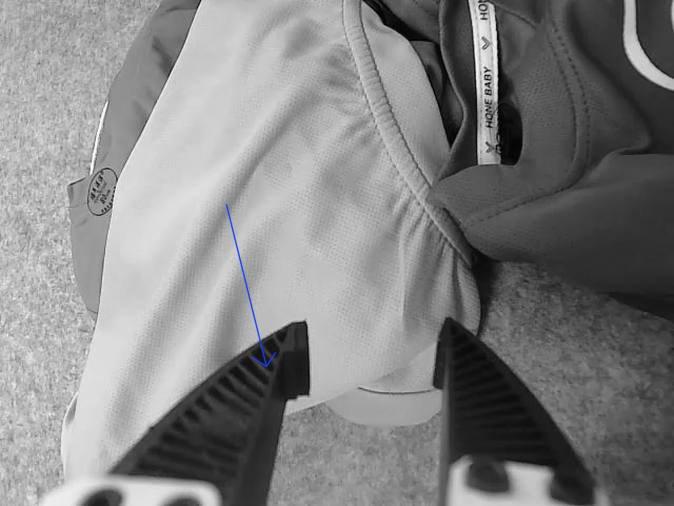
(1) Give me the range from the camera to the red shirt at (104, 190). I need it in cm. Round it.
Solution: approximately 28 centimetres
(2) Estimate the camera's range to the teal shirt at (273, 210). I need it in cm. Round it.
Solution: approximately 19 centimetres
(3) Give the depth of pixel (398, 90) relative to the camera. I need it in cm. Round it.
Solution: approximately 19 centimetres
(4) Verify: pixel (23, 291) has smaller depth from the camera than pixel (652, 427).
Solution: no
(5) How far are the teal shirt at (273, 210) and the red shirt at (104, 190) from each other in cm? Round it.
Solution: approximately 15 centimetres
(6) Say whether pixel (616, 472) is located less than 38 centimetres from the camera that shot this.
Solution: yes
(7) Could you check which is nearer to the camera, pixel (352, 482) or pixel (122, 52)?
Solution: pixel (352, 482)
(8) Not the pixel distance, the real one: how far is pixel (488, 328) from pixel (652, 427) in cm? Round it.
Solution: approximately 7 centimetres
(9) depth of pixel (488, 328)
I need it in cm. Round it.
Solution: approximately 21 centimetres
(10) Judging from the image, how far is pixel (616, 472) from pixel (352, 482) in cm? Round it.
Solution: approximately 12 centimetres
